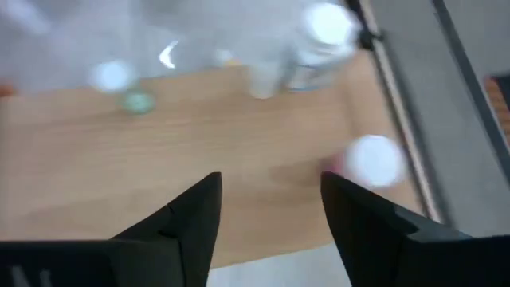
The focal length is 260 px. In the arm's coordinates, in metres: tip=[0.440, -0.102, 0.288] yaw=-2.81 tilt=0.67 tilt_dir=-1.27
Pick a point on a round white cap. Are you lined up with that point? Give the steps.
Round white cap: at (374, 156)
Spot straight below the gripper: (260, 206)
Error right in the image ≈ 0.072 m
Error up in the image ≈ 0.028 m
Image right, in the arm's axes = (cos(yaw), sin(yaw)) = (cos(-2.81), sin(-2.81)) = (-0.946, -0.326)
Image up, in the arm's axes = (-sin(yaw), cos(yaw)) = (0.326, -0.946)
Move = error right · image right + error up · image up = 0.072 · (-0.946, -0.326) + 0.028 · (0.326, -0.946) = (-0.059, -0.050) m
Target = tip + move = (0.440, -0.102) + (-0.059, -0.050) = (0.381, -0.152) m
Length of the move = √((-0.059)² + (-0.050)²) = 0.077 m
Lined up (within 0.02 m)? 0.077 ≥ 0.02, so no
